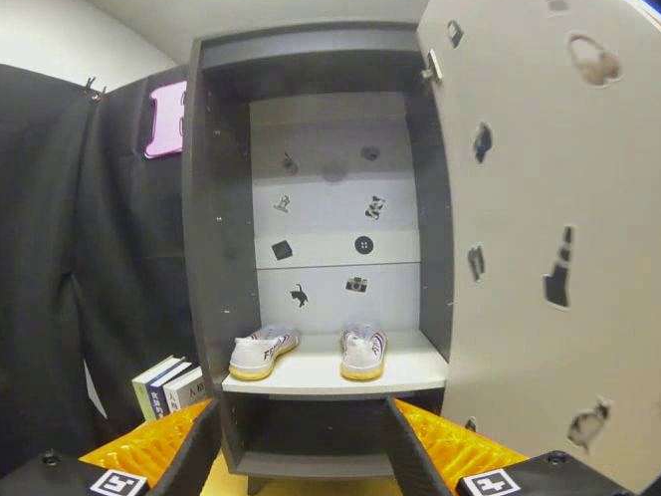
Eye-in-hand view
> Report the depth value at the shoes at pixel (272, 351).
~46.7cm
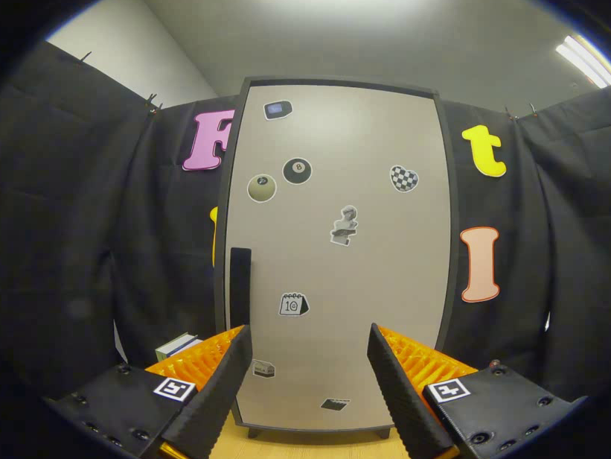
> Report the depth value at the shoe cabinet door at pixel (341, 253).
~35.4cm
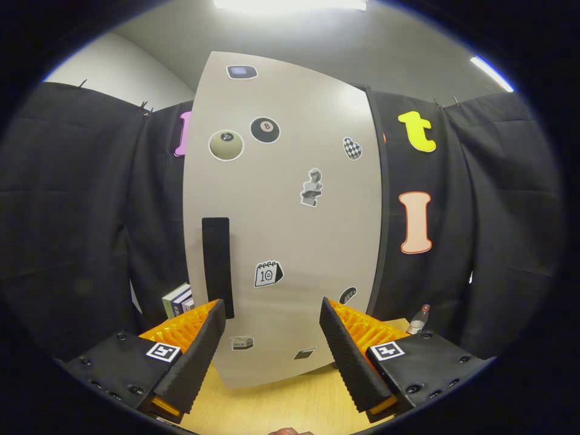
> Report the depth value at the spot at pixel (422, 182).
~72.8cm
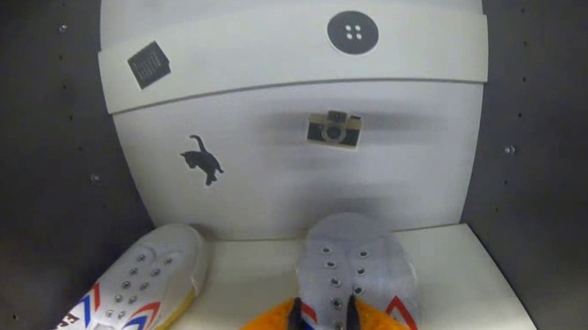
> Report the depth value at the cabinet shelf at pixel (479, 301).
~15.4cm
